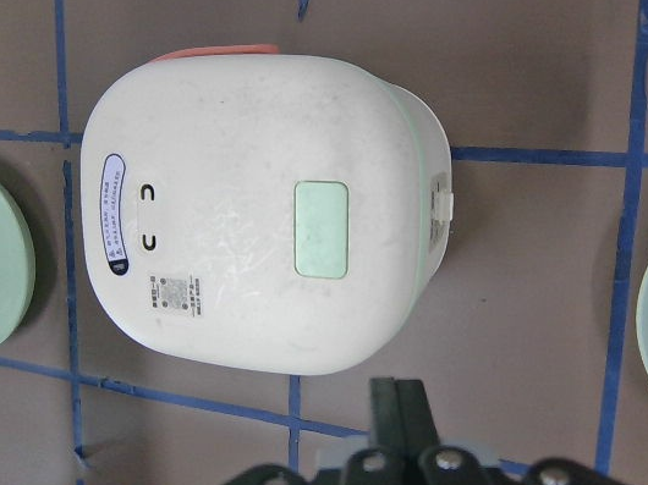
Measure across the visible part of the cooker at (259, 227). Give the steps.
Actual size: about 16.2 cm
Edge pixels: (238, 368), (286, 55)
Size in the image = sqrt((286 - 238)^2 + (368 - 55)^2) = 317 px
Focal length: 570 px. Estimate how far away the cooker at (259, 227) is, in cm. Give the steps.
Distance = focal length * actual size / size in the image = 570 * 16.2 / 317 = 29.1 cm
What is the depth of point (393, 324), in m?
0.278
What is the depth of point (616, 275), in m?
0.400
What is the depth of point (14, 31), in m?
0.543
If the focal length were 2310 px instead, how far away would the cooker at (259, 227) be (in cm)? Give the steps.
Distance = focal length * actual size / size in the image = 2310 * 16.2 / 317 = 118.1 cm
